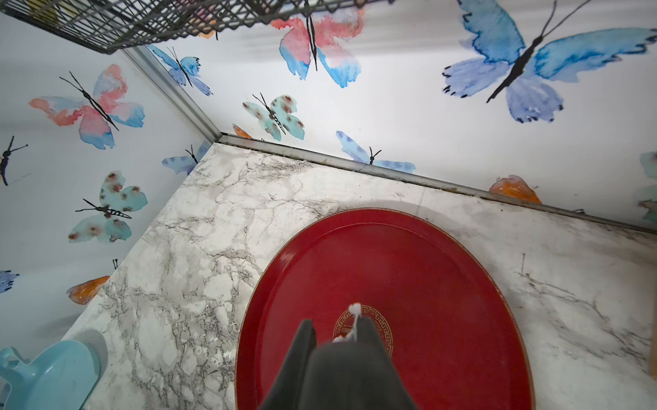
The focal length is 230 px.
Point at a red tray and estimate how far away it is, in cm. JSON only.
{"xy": [377, 258], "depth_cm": 30.7}
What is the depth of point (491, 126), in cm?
25.6
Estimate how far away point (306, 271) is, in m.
0.330
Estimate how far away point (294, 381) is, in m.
0.064
